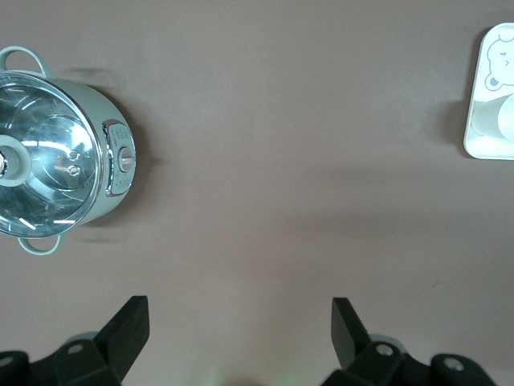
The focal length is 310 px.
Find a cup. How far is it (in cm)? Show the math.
Location: (493, 117)
Edges: (492, 100), (492, 136)
Apparent size = 136 - 100 = 36 px
Physical size: about 5.7 cm
Depth = focal length * physical size / apparent size = 310 * 5.7 / 36 = 49.1 cm
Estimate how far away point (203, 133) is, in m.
0.566
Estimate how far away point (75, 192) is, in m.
0.521
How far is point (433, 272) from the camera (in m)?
0.606
